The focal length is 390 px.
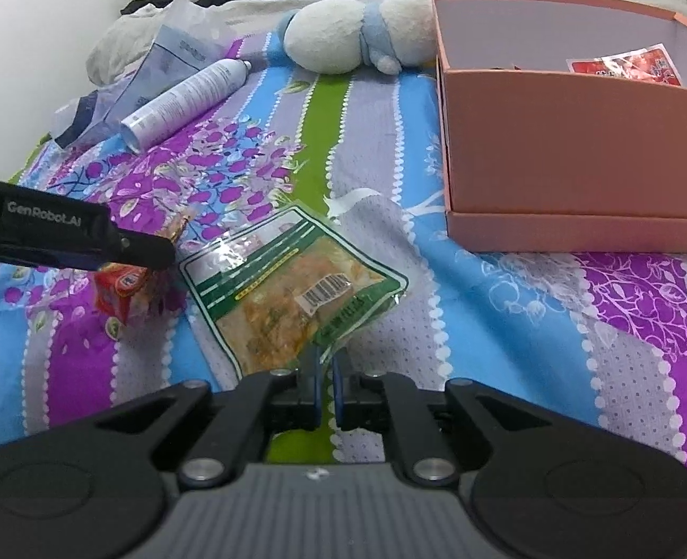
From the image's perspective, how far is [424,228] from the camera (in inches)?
9.40

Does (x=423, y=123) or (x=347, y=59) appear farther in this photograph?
(x=347, y=59)

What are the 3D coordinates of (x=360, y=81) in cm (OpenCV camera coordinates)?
(2.4, -25.0, 45.6)

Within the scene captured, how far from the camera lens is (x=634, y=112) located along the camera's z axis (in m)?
0.144

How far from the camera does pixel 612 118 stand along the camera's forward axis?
0.151 m

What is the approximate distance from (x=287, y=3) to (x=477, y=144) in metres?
0.653

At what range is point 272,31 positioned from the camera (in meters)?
0.566

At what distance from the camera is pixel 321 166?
33.2 cm

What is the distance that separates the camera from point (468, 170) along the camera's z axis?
0.657ft

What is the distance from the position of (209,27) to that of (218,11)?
9.61 inches

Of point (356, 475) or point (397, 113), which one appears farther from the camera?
point (397, 113)

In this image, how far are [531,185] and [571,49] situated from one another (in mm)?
321

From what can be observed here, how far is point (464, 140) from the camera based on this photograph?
0.614 feet

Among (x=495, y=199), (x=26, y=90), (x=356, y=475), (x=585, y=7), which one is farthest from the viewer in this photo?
(x=26, y=90)

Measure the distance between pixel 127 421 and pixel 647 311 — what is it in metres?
0.244

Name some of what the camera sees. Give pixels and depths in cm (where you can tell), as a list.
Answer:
- box (579,156): 17.4 cm
- green-edged clear snack bag (298,289)

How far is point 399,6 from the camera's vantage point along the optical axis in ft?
1.268

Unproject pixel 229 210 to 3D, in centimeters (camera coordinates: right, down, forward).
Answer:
(-9.5, -5.7, 31.5)
